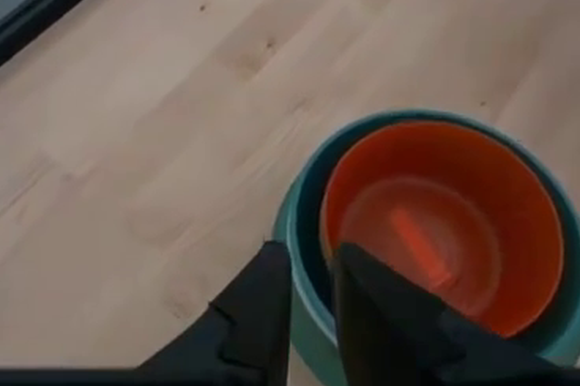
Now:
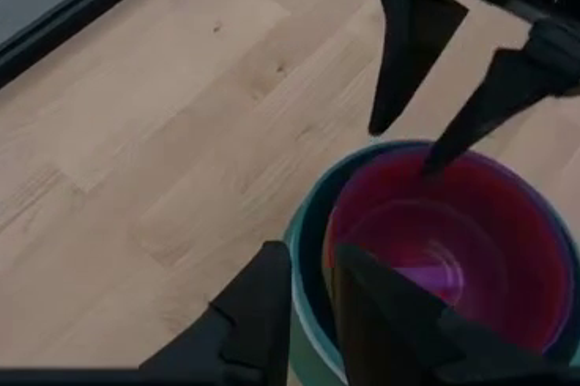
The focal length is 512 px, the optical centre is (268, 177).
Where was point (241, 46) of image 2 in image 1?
[229, 23]
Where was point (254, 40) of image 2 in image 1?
[242, 16]
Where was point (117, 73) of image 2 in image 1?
[104, 56]
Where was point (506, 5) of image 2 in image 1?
moved
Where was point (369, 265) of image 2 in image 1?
on the gripper
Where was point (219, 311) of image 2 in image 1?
on the gripper
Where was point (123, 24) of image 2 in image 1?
[108, 6]
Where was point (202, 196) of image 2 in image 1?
[196, 176]
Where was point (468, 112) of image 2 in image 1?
moved
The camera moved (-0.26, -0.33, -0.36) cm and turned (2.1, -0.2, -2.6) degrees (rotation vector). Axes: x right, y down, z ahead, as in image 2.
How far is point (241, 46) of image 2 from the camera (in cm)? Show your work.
In image 1: (229, 23)
Lens distortion: small
With the camera's turn undone = (229, 23) rotated by (-2.1, 0.2, 2.6) degrees = (238, 42)
Shift in y = 42 - 46 = -4 px, too small to triangulate
Estimated depth ≈ 44.4 cm
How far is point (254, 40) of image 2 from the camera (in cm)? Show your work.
In image 1: (242, 16)
Lens distortion: small
With the camera's turn undone = (242, 16) rotated by (-2.1, 0.2, 2.6) degrees = (251, 35)
Shift in y = 35 - 40 = -5 px, too small to triangulate
Estimated depth ≈ 44.8 cm
